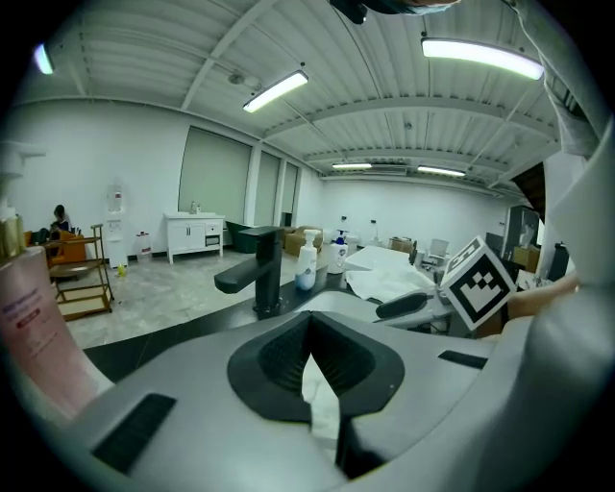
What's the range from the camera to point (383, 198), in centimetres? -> 454 cm
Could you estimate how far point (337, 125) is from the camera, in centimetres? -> 251 cm
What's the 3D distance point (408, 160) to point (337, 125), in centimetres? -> 231 cm
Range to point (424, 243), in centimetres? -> 391 cm
